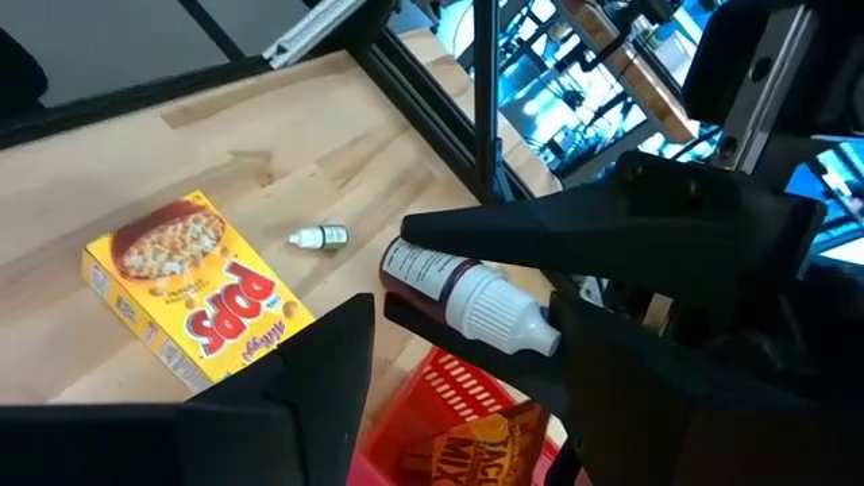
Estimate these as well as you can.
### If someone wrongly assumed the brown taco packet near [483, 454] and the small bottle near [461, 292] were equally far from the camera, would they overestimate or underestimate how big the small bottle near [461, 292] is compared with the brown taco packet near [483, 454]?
Overestimate

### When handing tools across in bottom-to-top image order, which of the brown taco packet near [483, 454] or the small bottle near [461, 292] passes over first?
The brown taco packet

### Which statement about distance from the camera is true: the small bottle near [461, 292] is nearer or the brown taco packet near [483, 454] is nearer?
The small bottle is nearer

